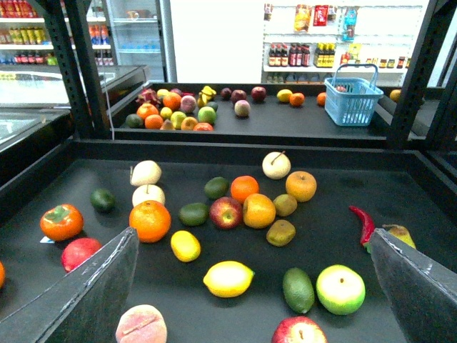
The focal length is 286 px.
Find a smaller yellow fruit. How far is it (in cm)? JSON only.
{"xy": [186, 245], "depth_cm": 61.8}
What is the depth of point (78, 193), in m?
0.866
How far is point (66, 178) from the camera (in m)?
0.945
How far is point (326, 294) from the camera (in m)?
0.514
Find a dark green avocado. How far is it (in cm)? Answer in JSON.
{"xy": [297, 289], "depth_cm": 52.6}
